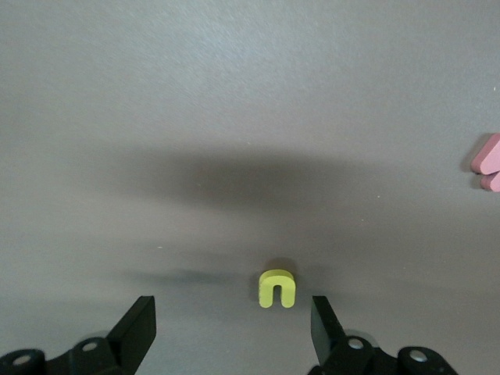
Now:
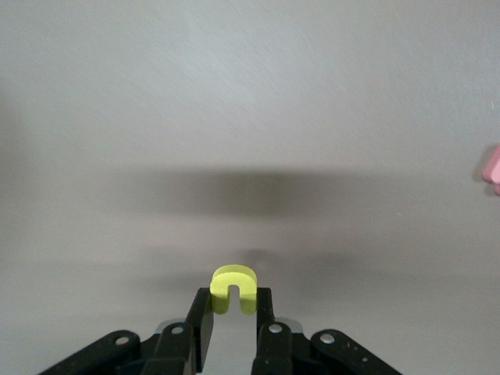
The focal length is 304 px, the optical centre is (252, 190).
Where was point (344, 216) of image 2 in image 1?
[319, 193]
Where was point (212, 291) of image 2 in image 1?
moved
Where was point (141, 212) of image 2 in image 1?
[93, 163]
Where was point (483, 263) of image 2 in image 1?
[457, 259]
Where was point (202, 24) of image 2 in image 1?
out of view
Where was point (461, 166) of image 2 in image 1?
[450, 152]
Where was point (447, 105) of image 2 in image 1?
[445, 82]
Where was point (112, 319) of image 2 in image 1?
[52, 279]
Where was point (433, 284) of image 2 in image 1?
[404, 276]
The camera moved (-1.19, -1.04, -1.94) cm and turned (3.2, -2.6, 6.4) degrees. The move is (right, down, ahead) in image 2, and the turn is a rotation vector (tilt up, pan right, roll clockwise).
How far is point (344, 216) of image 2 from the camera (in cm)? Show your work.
Match in image 1: (319, 193)
Lens distortion: small
With the camera's turn undone = (319, 193) rotated by (-3.2, 2.6, -6.4) degrees = (335, 202)
Disparity in y = 202 - 216 = -14 px
Pixels from centre = 202 - 190 = 12 px
Depth = (focal length × move down - pixels from centre × move ahead) / disparity = (304 × (-1.04) - 12 × (-1.94)) / (-14) = (-316.16 - (-23.28)) / (-14) = -292.88 / (-14) = 20.9 cm
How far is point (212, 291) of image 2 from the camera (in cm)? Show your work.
Match in image 1: it moved, so can't triangulate
Depth by eye ≈ 15.0 cm
